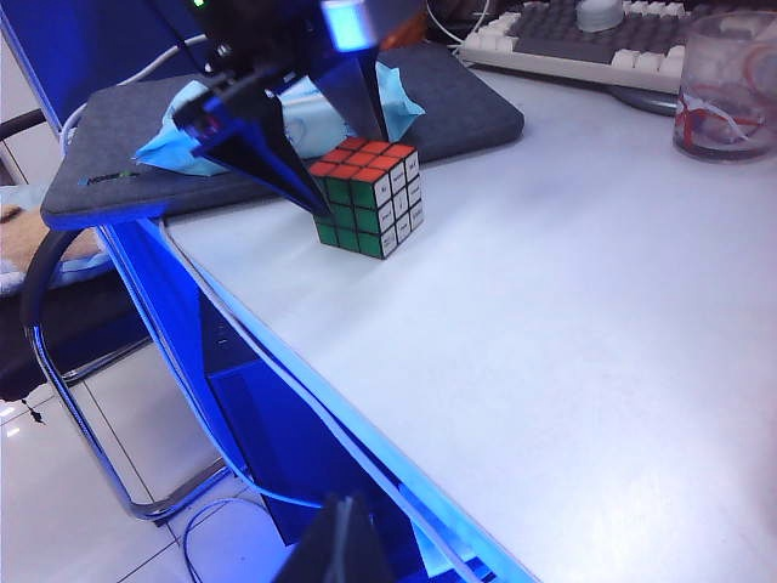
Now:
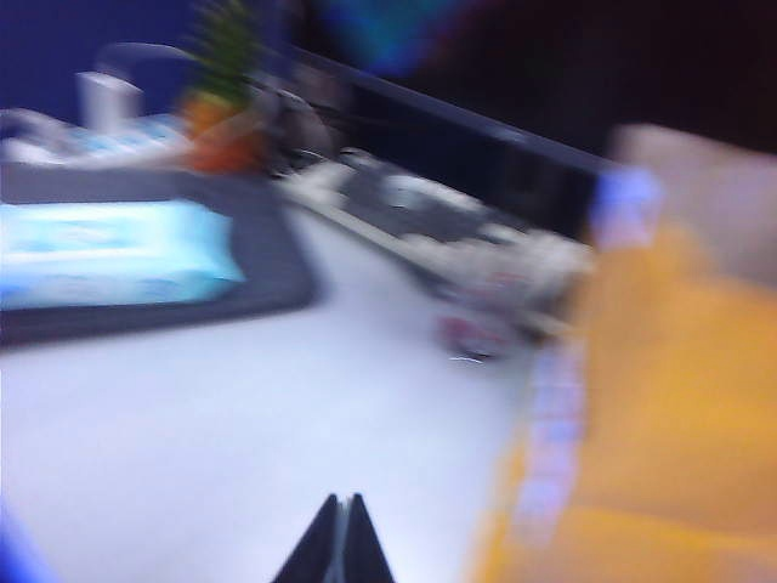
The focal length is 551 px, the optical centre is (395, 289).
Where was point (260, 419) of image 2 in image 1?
[477, 235]
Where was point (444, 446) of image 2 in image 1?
[707, 240]
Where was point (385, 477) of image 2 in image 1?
[636, 273]
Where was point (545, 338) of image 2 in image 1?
out of view
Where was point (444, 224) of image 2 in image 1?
[658, 33]
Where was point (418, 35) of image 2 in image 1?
out of view
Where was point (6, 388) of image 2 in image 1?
[236, 234]
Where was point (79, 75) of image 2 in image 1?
out of view
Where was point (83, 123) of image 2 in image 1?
hidden
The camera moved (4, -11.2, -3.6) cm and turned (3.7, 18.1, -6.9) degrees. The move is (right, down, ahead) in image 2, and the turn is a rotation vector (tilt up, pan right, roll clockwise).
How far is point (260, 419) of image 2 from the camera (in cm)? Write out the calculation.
In image 1: (477, 235)
Lens distortion: small
With the camera's turn undone = (477, 235) rotated by (-3.7, -18.1, 6.9) degrees = (306, 271)
Disparity in y = 271 - 419 = -148 px
Pixels from centre = 271 - 289 = -18 px
Depth = (focal length × move down - pixels from centre × move ahead) / disparity = (551 × (-11.2) - (-18) × (-3.6)) / (-148) = (-6171.2 - 64.8) / (-148) = -6236 / (-148) = 42.1 cm
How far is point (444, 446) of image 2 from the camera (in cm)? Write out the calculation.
In image 1: (707, 240)
Lens distortion: small
With the camera's turn undone = (707, 240) rotated by (-3.7, -18.1, 6.9) degrees = (507, 303)
Disparity in y = 303 - 446 = -143 px
Pixels from centre = 303 - 289 = 14 px
Depth = (focal length × move down - pixels from centre × move ahead) / disparity = (551 × (-11.2) - 14 × (-3.6)) / (-143) = (-6171.2 - (-50.4)) / (-143) = -6120.8 / (-143) = 42.8 cm
